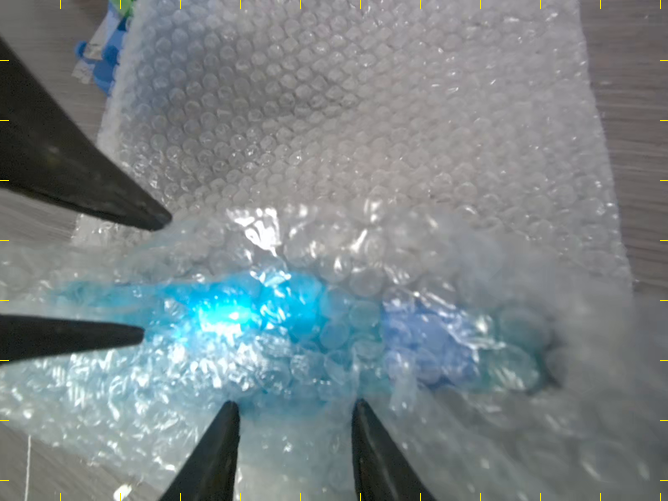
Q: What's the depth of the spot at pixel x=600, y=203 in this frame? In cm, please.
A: 12.9
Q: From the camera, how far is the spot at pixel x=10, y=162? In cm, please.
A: 5.4
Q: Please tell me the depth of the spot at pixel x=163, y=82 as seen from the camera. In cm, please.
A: 15.1
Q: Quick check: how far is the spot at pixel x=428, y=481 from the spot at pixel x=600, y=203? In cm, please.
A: 12.6
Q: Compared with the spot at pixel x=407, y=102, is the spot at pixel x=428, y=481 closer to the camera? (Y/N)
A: Y
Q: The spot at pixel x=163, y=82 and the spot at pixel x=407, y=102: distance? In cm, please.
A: 13.7
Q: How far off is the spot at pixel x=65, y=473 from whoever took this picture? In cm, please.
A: 14.4
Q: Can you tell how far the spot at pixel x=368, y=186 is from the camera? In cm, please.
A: 14.0
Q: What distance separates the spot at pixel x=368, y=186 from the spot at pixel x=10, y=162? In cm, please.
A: 12.3
